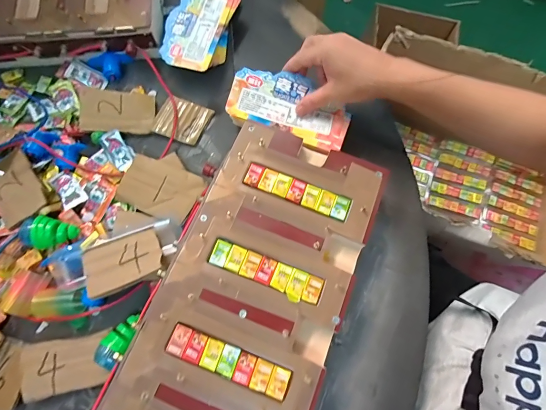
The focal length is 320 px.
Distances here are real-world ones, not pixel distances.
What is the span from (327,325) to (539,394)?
0.531 feet

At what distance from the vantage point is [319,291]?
12.78 inches

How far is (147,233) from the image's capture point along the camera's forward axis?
0.373m

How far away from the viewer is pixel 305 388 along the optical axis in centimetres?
29.7

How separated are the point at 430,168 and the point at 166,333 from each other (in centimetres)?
76.6

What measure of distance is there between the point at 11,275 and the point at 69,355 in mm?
121

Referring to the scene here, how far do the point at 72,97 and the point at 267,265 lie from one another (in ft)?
1.225

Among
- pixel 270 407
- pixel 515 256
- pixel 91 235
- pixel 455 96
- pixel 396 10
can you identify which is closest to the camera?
pixel 270 407

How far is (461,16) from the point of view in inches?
63.77

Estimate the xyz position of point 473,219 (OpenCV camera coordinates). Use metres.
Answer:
(0.491, 0.036, 0.788)

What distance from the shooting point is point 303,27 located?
51.8 cm

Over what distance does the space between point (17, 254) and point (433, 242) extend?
0.674 metres

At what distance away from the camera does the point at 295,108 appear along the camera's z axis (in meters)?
0.412

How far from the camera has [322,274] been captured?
1.083ft

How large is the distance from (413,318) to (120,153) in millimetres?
424

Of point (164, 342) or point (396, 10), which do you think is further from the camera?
point (396, 10)

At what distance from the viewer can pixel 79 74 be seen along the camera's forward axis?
459 millimetres

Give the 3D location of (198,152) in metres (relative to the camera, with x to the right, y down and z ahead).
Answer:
(-0.101, -0.071, 0.435)

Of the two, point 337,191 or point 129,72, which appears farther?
point 129,72

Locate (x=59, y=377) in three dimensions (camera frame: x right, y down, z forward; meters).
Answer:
(-0.224, 0.181, 0.338)

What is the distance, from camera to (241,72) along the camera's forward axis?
0.409 meters

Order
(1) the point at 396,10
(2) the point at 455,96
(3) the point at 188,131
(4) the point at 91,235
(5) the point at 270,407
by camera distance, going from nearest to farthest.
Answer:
1. (5) the point at 270,407
2. (2) the point at 455,96
3. (4) the point at 91,235
4. (3) the point at 188,131
5. (1) the point at 396,10
